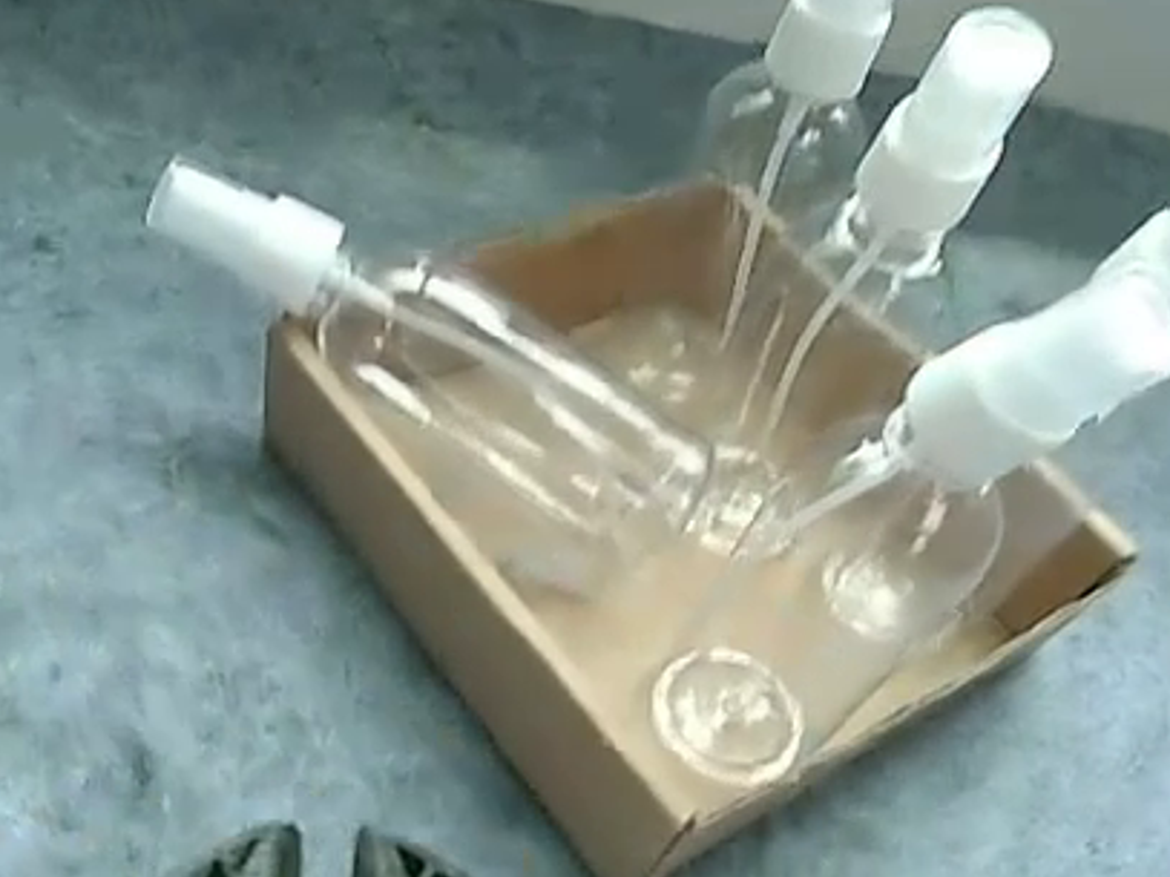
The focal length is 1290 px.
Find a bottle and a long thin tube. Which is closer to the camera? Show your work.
Bottle: at (547, 461), depth ≈ 33.5 cm
Long thin tube: at (797, 107), depth ≈ 29.7 cm
Compare the depths: 29.7 < 33.5
Answer: long thin tube
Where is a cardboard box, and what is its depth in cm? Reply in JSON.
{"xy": [553, 671], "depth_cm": 25.8}
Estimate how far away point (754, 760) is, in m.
0.305
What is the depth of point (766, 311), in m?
0.350
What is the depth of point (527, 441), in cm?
33.4
